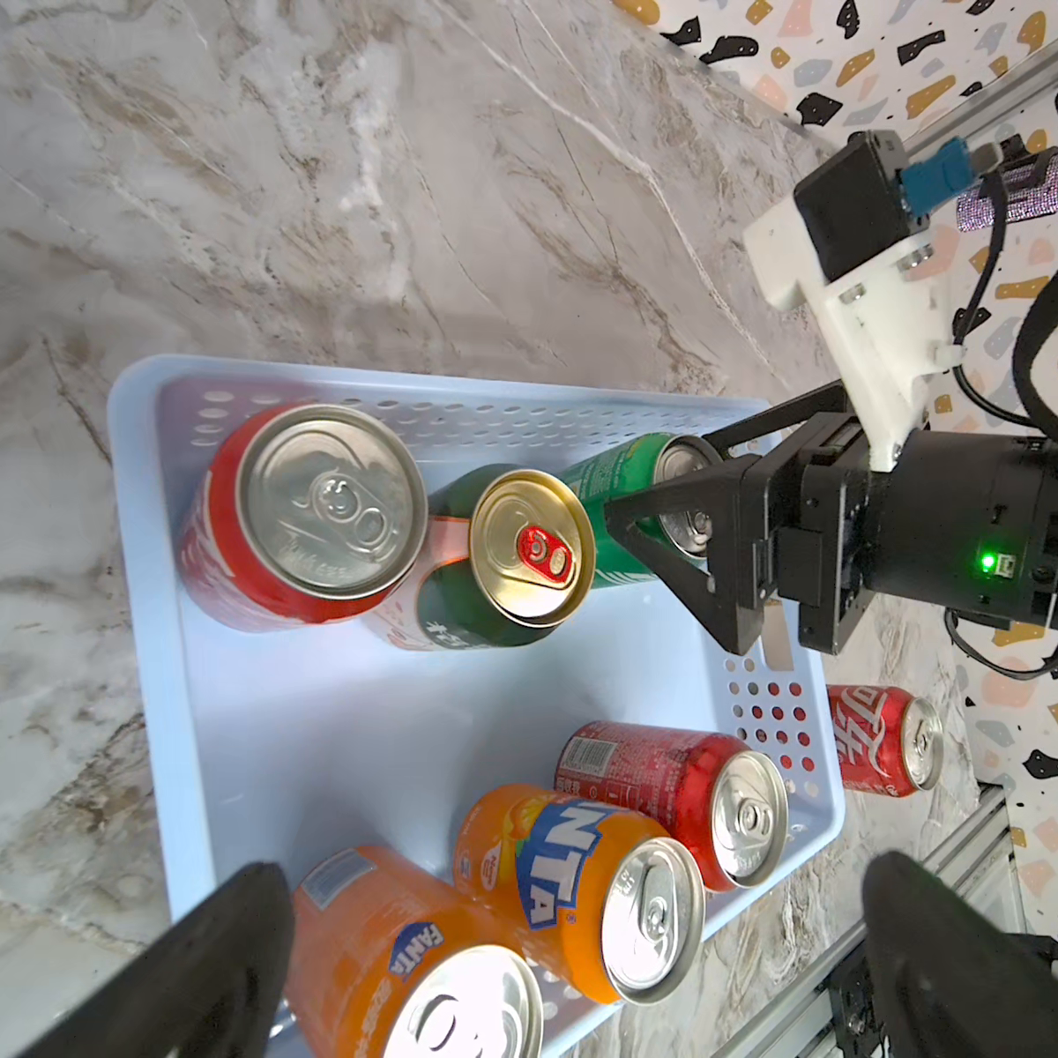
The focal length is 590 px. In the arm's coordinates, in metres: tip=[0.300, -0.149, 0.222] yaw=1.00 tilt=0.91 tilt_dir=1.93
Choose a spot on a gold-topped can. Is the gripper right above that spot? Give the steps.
Gold-topped can: pixel (506, 563)
Going straight down, the gripper lands at: (281, 767)
Gap right in the image: about 0.041 m
Gap up in the image: about 0.070 m
Image right, in the arm's axes = (cos(yaw), sin(yaw)) = (cos(1.00), sin(1.00)) = (0.540, 0.841)
Image up, in the arm's axes = (-sin(yaw), cos(yaw)) = (-0.841, 0.540)
Move = gap right * image right + gap up * image up = 0.041 * (0.540, 0.841) + 0.070 * (-0.841, 0.540) = (-0.037, 0.072) m
Target = tip + move = (0.300, -0.149) + (-0.037, 0.072) = (0.263, -0.077) m
Length of the move = sqrt((-0.037)^2 + 0.072^2) = 0.081 m
Lined up (within 0.02 m)? 0.081 >= 0.02, so no
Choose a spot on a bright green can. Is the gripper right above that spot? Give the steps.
Bright green can: pixel (652, 457)
Going straight down, the gripper lands at: (281, 767)
Gap right in the image: about 0.113 m
Gap up in the image: about 0.122 m
Image right, in the arm's axes = (cos(yaw), sin(yaw)) = (cos(1.00), sin(1.00)) = (0.540, 0.841)
Image up, in the arm's axes = (-sin(yaw), cos(yaw)) = (-0.841, 0.540)
Move = gap right * image right + gap up * image up = 0.113 * (0.540, 0.841) + 0.122 * (-0.841, 0.540) = (-0.042, 0.161) m
Target = tip + move = (0.300, -0.149) + (-0.042, 0.161) = (0.258, 0.012) m
Length of the move = sqrt((-0.042)^2 + 0.161^2) = 0.166 m
Lined up (within 0.02 m)? 0.166 >= 0.02, so no
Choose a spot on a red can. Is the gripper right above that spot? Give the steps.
Red can: pixel (711, 787)
Going straight down, the gripper lands at: (281, 767)
Gap right in the image: about 0.147 m
Gap up in the image: about -0.009 m
Image right, in the arm's axes = (cos(yaw), sin(yaw)) = (cos(1.00), sin(1.00)) = (0.540, 0.841)
Image up, in the arm's axes = (-sin(yaw), cos(yaw)) = (-0.841, 0.540)
Move = gap right * image right + gap up * image up = 0.147 * (0.540, 0.841) + (-0.009) * (-0.841, 0.540) = (0.087, 0.119) m
Target = tip + move = (0.300, -0.149) + (0.087, 0.119) = (0.387, -0.030) m
Length of the move = sqrt(0.087^2 + 0.119^2) = 0.147 m
Lined up (within 0.02 m)? 0.147 >= 0.02, so no
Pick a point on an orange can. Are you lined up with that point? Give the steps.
Orange can: pixel (582, 872)
Going straight down, the gripper lands at: (281, 767)
Gap right in the image: about 0.085 m
Gap up in the image: about -0.032 m
Image right, in the arm's axes = (cos(yaw), sin(yaw)) = (cos(1.00), sin(1.00)) = (0.540, 0.841)
Image up, in the arm's axes = (-sin(yaw), cos(yaw)) = (-0.841, 0.540)
Move = gap right * image right + gap up * image up = 0.085 * (0.540, 0.841) + (-0.032) * (-0.841, 0.540) = (0.073, 0.054) m
Target = tip + move = (0.300, -0.149) + (0.073, 0.054) = (0.373, -0.095) m
Length of the move = sqrt(0.073^2 + 0.054^2) = 0.091 m
Lined up (within 0.02 m)? 0.091 >= 0.02, so no
